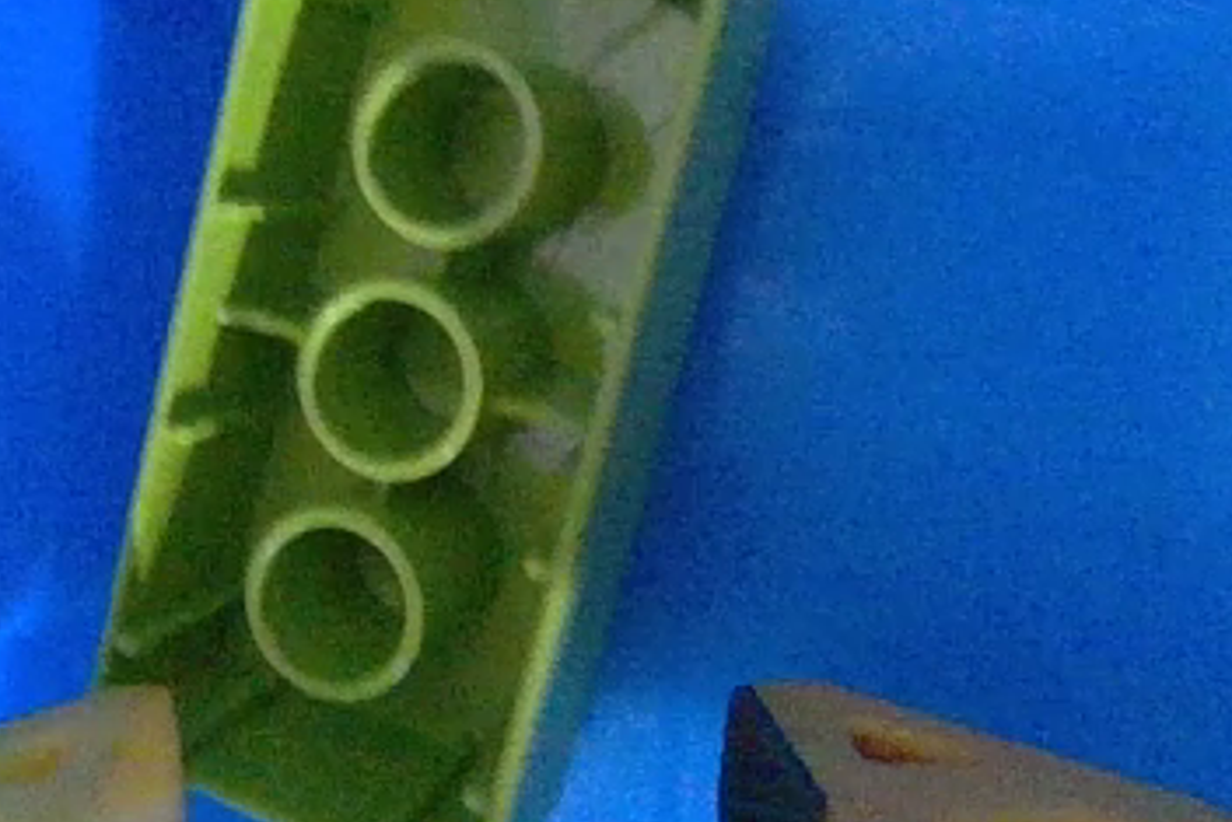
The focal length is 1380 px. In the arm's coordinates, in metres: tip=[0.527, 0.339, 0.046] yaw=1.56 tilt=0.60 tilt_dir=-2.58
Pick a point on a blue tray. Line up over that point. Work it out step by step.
Blue tray: at (1149, 103)
Going straight down, the gripper lands at: (489, 727)
Offset right in the picture ≈ 0.046 m
Offset up in the picture ≈ 0.044 m
Picture right, in the arm's axes = (cos(yaw), sin(yaw)) = (cos(1.56), sin(1.56)) = (0.011, 1.000)
Picture up, in the arm's axes = (-sin(yaw), cos(yaw)) = (-1.000, 0.011)
Move = offset right × picture right + offset up × picture up = 0.046 × (0.011, 1.000) + 0.044 × (-1.000, 0.011) = (-0.043, 0.046) m
Target = tip + move = (0.527, 0.339) + (-0.043, 0.046) = (0.484, 0.385) m
Distance to move = √((-0.043)² + 0.046²) = 0.063 m
Lined up already (within 0.02 m)? 0.063 ≥ 0.02, so no
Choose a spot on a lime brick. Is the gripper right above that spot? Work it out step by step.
Lime brick: at (428, 379)
Going straight down, the gripper lands at: (489, 727)
Offset right in the picture ≈ -0.007 m
Offset up in the picture ≈ 0.024 m
Picture right, in the arm's axes = (cos(yaw), sin(yaw)) = (cos(1.56), sin(1.56)) = (0.011, 1.000)
Picture up, in the arm's axes = (-sin(yaw), cos(yaw)) = (-1.000, 0.011)
Move = offset right × picture right + offset up × picture up = -0.007 × (0.011, 1.000) + 0.024 × (-1.000, 0.011) = (-0.024, -0.007) m
Target = tip + move = (0.527, 0.339) + (-0.024, -0.007) = (0.503, 0.332) m
Distance to move = √((-0.024)² + (-0.007)²) = 0.025 m
Lined up (within 0.02 m)? 0.025 ≥ 0.02, so no
